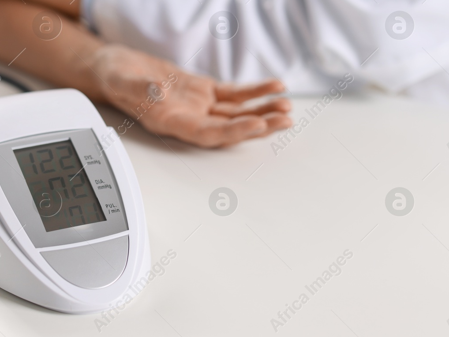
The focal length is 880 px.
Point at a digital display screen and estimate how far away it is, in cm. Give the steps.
Position in the image: (59, 185)
Edge pixels: (35, 147), (83, 224)
Span in pixels = sqrt((83 - 35)^2 + (224 - 147)^2) = 91 px
Actual span ≈ 5.0 cm
Distance from the camera = focal length * actual span / span in pixels = 880 * 5.0 / 91 = 48.4 cm
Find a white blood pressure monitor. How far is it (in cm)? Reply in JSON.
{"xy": [46, 201], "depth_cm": 46.9}
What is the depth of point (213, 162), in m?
0.565
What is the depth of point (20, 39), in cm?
68.4
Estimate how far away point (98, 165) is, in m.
0.491
